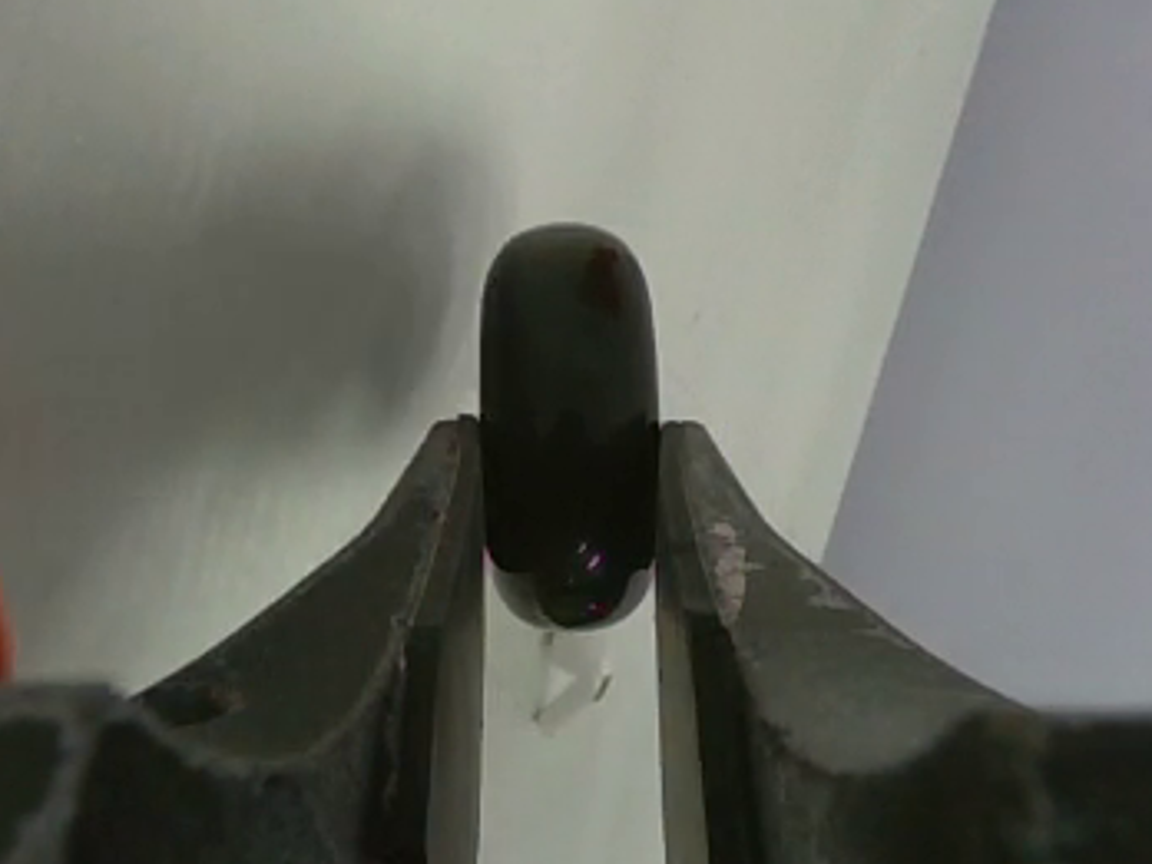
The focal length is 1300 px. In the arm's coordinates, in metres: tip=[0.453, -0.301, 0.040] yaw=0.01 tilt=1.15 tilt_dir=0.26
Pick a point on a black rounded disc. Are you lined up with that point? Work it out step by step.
Black rounded disc: pixel (574, 365)
Where the gripper would land, going straight down: (356, 378)
Gap right in the image ≈ -0.002 m
Gap up in the image ≈ 0.015 m
Image right, in the arm's axes = (cos(yaw), sin(yaw)) = (cos(0.01), sin(0.01)) = (1.000, 0.010)
Image up, in the arm's axes = (-sin(yaw), cos(yaw)) = (-0.010, 1.000)
Move = gap right × image right + gap up × image up = -0.002 × (1.000, 0.010) + 0.015 × (-0.010, 1.000) = (-0.002, 0.015) m
New position = tip + move = (0.453, -0.301) + (-0.002, 0.015) = (0.451, -0.286) m
Distance to move = √((-0.002)² + 0.015²) = 0.015 m
Lined up (within 0.02 m)? 0.015 < 0.02, so yes
